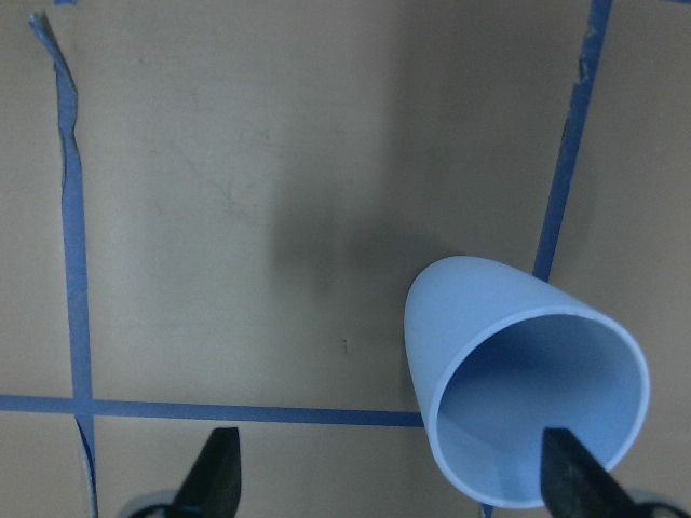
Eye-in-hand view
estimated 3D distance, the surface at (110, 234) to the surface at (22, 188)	0.044m
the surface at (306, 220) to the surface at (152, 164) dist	0.078m
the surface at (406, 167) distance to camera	0.250m
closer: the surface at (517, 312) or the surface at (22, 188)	the surface at (517, 312)
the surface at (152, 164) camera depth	0.238m
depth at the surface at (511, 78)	0.241m
